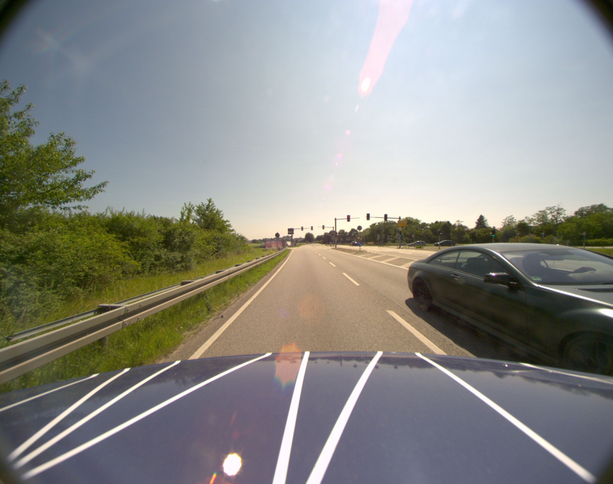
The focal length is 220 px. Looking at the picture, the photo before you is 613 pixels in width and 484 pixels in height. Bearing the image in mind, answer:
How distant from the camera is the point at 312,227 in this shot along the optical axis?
73.1 meters

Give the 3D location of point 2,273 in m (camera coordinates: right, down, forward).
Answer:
(-6.30, 0.61, 4.44)

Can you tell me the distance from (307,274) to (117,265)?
7506 millimetres

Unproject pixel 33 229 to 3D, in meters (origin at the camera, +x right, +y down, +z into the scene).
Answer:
(-8.66, -0.47, 6.81)

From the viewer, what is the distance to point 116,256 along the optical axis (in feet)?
23.9

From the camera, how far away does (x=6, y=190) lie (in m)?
6.28

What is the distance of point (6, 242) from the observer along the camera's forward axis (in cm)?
526

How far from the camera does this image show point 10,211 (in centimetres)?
628

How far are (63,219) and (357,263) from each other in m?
15.2

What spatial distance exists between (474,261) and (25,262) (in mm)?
9951

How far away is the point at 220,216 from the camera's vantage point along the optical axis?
2570 cm

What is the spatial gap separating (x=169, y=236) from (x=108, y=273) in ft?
17.3

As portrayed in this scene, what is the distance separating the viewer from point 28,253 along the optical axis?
5.04 metres

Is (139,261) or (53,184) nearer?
(53,184)

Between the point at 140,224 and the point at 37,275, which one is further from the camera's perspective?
the point at 140,224

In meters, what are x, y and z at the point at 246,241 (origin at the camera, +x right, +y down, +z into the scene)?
(-7.58, -0.41, 26.45)

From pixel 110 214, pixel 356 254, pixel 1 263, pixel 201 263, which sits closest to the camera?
pixel 1 263

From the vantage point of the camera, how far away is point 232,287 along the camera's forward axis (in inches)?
291

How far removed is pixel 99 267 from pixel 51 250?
1.82 metres

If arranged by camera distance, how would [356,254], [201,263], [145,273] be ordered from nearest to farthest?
1. [145,273]
2. [201,263]
3. [356,254]

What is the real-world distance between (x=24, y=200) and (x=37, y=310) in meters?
3.52

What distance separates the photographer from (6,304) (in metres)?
4.47

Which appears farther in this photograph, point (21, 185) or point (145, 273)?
point (145, 273)
